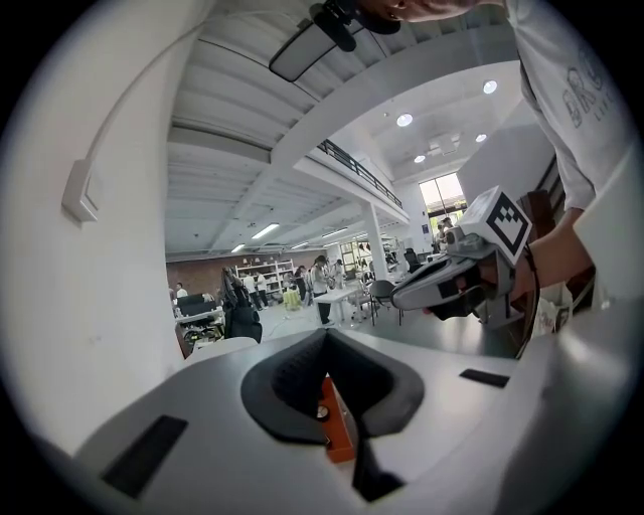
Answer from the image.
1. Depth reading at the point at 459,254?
It's about 0.16 meters away.
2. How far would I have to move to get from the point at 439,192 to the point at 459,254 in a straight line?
Somewhere around 7.85 meters.
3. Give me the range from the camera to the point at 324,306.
It's 3.10 meters away.
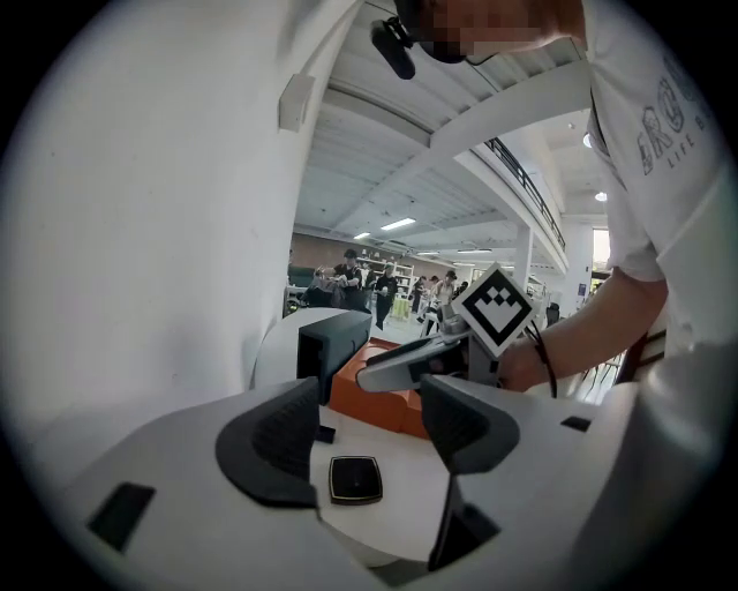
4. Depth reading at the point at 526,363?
It's about 0.14 meters away.
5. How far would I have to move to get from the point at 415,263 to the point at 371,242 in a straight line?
Somewhere around 1.52 meters.
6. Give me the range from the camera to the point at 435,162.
It's 1.53 meters away.
